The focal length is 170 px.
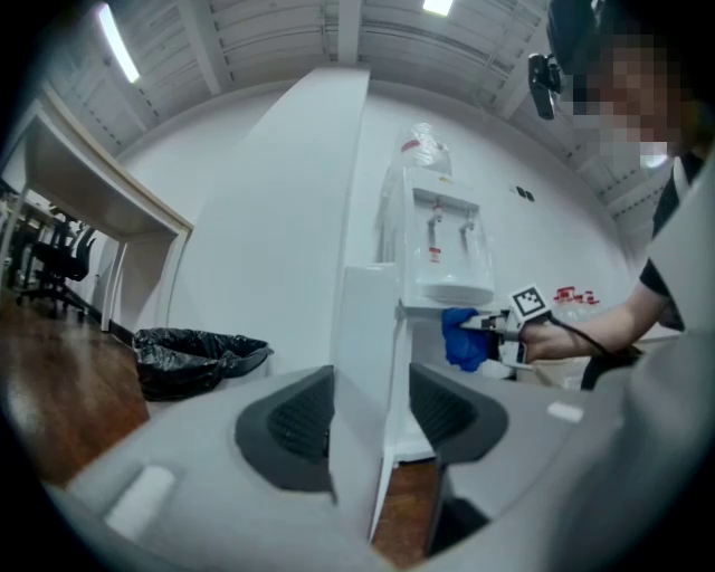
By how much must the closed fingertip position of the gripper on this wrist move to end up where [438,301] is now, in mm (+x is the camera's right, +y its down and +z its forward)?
(169, -15, 260)

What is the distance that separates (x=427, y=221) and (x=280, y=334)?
497 mm

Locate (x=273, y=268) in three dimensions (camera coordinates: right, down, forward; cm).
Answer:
(-23.0, -4.1, 40.5)

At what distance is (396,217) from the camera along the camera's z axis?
1.682ft

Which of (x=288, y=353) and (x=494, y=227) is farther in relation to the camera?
(x=494, y=227)

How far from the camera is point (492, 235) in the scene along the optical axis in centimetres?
77.4

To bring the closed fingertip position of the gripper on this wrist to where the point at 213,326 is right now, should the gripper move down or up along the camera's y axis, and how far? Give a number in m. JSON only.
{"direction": "down", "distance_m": 0.057}

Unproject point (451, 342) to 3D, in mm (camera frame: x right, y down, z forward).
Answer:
(204, 132, 346)

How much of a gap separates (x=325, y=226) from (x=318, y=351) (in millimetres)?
328

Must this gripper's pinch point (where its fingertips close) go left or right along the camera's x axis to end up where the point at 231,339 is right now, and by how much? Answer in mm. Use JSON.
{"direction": "left", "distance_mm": 324}

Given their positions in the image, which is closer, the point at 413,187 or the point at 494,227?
the point at 413,187

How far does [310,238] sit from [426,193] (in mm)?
366

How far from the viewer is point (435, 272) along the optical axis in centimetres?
42.3

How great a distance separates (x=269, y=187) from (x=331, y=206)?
0.230m

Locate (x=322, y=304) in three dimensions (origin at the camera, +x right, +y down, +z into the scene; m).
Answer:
(-0.096, 0.048, 0.397)

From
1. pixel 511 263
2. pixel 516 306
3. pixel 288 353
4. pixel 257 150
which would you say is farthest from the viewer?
pixel 511 263

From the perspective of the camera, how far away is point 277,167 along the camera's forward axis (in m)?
0.492

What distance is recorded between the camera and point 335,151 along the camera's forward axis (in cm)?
53.0

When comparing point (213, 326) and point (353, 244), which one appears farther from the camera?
point (353, 244)

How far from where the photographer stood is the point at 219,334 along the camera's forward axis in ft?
1.099

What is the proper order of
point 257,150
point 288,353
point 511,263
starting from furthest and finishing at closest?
point 511,263
point 257,150
point 288,353

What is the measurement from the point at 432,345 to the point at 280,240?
0.513m

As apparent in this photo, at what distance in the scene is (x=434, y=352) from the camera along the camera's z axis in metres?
0.438

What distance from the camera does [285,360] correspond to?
356 mm

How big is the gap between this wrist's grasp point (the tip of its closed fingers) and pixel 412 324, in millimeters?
312

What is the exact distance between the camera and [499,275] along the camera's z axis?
2.353 ft

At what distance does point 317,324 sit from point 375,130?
1.304 meters
